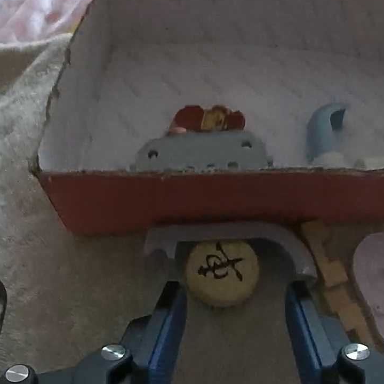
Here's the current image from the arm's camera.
[INFO] the wooden stick at (330, 274) camera depth: 14.0 centimetres
[INFO] the round wooden disc at (221, 272) physical width: 3.2 centimetres
